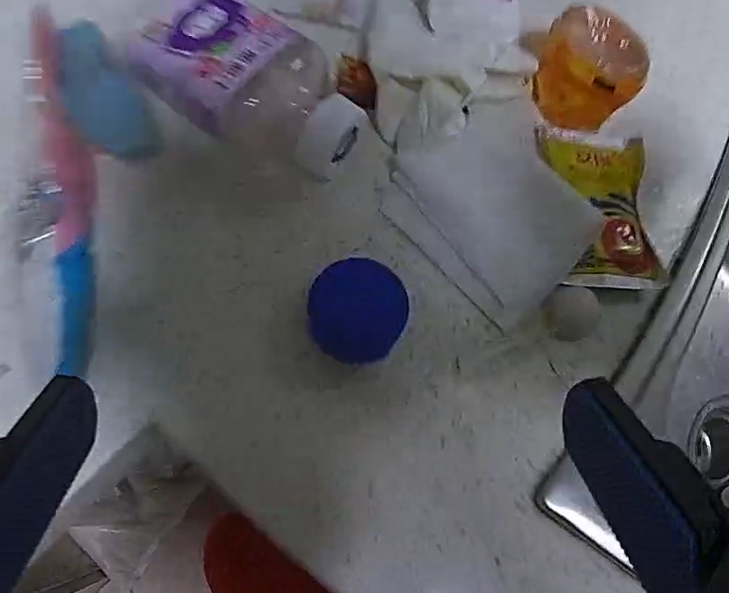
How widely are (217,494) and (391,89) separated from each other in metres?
0.211

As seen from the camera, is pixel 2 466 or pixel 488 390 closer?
pixel 2 466

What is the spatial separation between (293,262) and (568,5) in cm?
27.2

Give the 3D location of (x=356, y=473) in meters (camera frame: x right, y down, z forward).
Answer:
(-0.003, 0.074, 0.225)

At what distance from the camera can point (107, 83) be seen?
24.1cm

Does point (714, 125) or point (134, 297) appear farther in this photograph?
point (714, 125)

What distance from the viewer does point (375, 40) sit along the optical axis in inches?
11.23

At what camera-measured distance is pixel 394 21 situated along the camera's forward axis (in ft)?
0.972

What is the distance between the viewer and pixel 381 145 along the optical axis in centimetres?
27.7

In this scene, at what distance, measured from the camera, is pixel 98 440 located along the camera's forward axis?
0.215 metres

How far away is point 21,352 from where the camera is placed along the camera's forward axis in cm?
22.0

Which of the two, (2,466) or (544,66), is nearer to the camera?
(2,466)

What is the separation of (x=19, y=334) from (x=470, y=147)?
24.5cm

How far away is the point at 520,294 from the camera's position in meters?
0.258

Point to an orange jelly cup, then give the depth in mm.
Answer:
(588, 67), 241 mm

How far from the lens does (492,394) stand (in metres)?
0.242

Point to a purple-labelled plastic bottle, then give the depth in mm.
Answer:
[240, 71], 224 mm

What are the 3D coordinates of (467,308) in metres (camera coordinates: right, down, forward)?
(0.048, 0.006, 0.254)

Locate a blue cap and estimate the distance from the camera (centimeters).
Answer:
[358, 308], 22.6 centimeters

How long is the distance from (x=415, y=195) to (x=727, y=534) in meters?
0.224

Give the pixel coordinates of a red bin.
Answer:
(267, 578)

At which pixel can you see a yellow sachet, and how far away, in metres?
(602, 198), 0.270 metres

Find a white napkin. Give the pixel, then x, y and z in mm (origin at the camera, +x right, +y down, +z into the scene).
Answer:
[489, 216], at (62, -39, 269)
